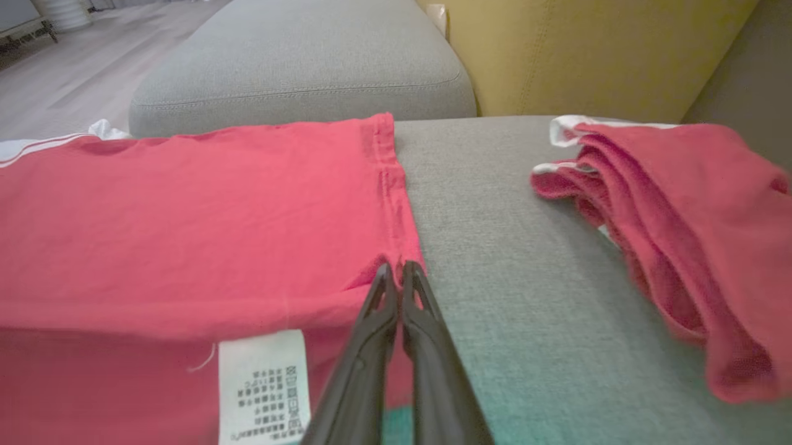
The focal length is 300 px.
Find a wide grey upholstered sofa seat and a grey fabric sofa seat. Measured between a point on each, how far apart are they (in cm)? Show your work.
Wide grey upholstered sofa seat: at (287, 60), depth ≈ 45.4 cm
Grey fabric sofa seat: at (586, 379), depth ≈ 12.5 cm
Difference in the image plane ≈ 41.6 cm
Depth difference = 45.4 − 12.5 = 32.9 cm
Straight-line distance = √(difference in the image plane² + depth difference²) = √(41.6² + 32.9²) = 53.0 cm
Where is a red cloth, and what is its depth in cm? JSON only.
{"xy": [188, 241], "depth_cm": 16.5}
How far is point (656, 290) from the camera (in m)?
0.118
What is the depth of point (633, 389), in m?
0.123
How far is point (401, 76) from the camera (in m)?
0.451
